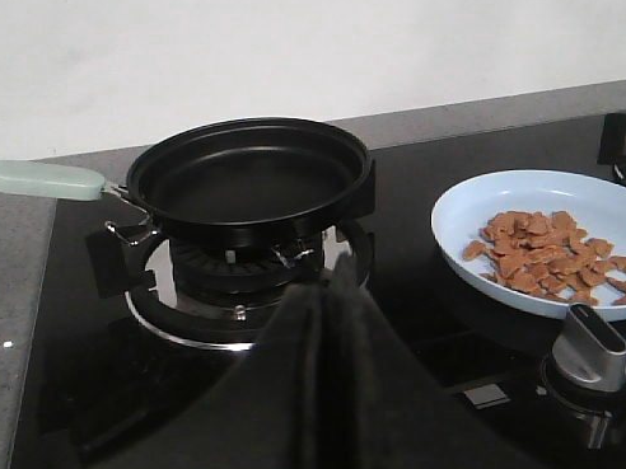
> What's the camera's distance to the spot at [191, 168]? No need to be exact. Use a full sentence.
The spot at [191, 168] appears at a camera distance of 474 mm.
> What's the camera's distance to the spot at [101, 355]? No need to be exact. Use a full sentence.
The spot at [101, 355] appears at a camera distance of 404 mm.
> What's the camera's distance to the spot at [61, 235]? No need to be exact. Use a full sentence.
The spot at [61, 235] appears at a camera distance of 528 mm.
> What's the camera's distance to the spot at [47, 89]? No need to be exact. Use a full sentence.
The spot at [47, 89] appears at a camera distance of 630 mm.
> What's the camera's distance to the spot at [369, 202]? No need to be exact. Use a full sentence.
The spot at [369, 202] appears at a camera distance of 504 mm.
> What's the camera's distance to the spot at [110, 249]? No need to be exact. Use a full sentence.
The spot at [110, 249] appears at a camera distance of 411 mm.
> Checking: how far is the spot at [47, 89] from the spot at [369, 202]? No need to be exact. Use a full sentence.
The vector from the spot at [47, 89] to the spot at [369, 202] has a length of 357 mm.
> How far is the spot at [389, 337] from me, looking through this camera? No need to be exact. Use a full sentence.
Measured from the camera, the spot at [389, 337] is 97 mm away.
